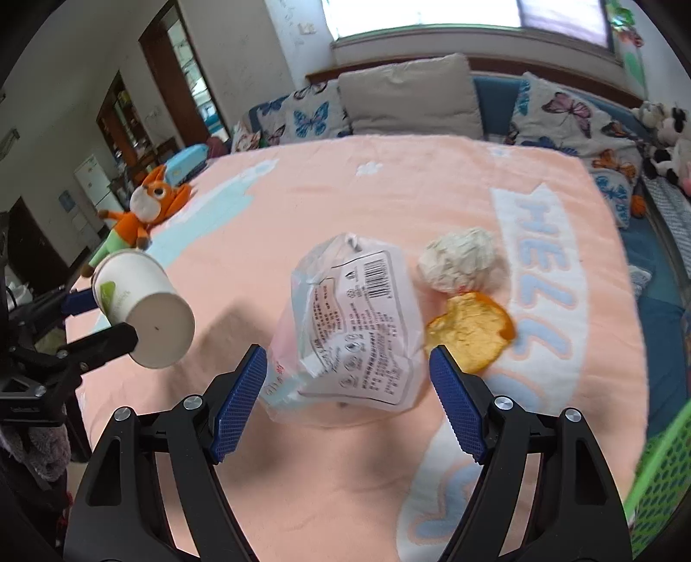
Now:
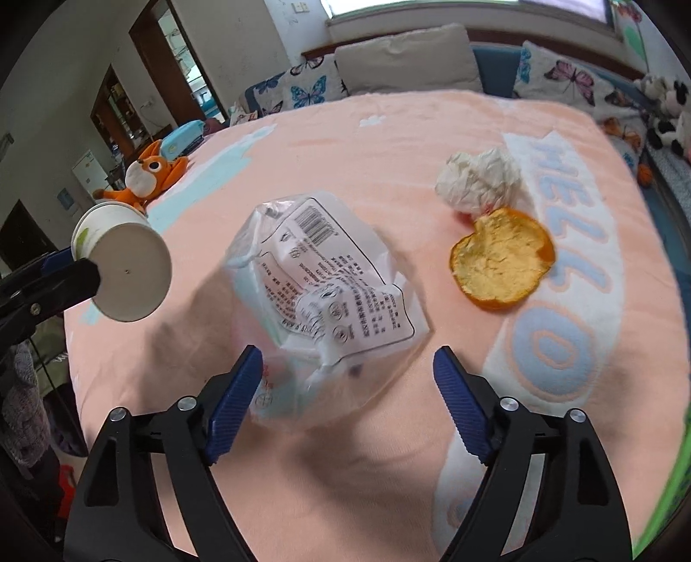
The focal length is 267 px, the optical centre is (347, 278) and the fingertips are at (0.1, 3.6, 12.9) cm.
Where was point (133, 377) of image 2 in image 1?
[145, 405]
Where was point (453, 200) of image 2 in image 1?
[431, 281]
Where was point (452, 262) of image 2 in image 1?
[425, 337]
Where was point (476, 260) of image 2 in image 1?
[447, 334]
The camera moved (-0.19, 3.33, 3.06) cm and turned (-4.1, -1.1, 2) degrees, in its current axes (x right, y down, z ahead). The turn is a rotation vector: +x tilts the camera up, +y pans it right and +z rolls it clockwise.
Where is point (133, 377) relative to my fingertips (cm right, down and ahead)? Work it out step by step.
In image 1: (145, 405)
Lens distortion: large, but it has little effect on this depth
Corrected for the turn = (145, 405) rotated by (4.1, 1.1, -2) degrees = (163, 387)
Shift in x = 163 - 133 = 30 px
Pixels from centre = 163 - 347 = -184 px
Depth = (focal length · move right - pixels from centre · move ahead) / shift = (267 · (-0.19) - (-184) · 3.06) / 30 = (-50.73 - (-563.04)) / 30 = 512.31 / 30 = 17.1 cm
Right of the camera ≈ -19.6 cm
Down from the camera ≈ 9.0 cm
From the fingertips = (right, down, depth) - fingertips = (-19.6, 9.0, 17.1) - (0.1, 3.6, 12.9) = (-19.7, 5.4, 4.2) cm
Is that point where the fingertips would close? no
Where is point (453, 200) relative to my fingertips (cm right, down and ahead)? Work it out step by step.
In image 1: (431, 281)
Lens distortion: too large to triangulate
Depth by eye ≈ 14.4 cm
Right of the camera ≈ 6.2 cm
Down from the camera ≈ -4.6 cm
From the fingertips = (right, down, depth) - fingertips = (6.2, -4.6, 14.4) - (0.1, 3.6, 12.9) = (6.1, -8.2, 1.5) cm
Is that point where the fingertips would close? no
